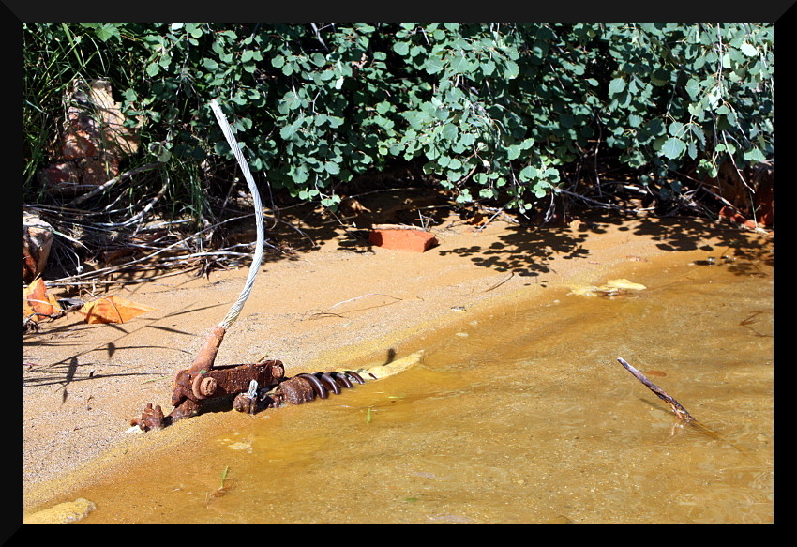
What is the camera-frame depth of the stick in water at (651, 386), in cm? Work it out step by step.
Opposite edges: (620, 357), (691, 422)
True span parallel to the image plane: about 36.1 cm
Span in pixels = sqrt((691 - 620)^2 + (422 - 357)^2) = 96 px
Focal length: about 780 px
Depth = focal length * true span / span in pixels = 780 * 36.1 / 96 = 293.3 cm
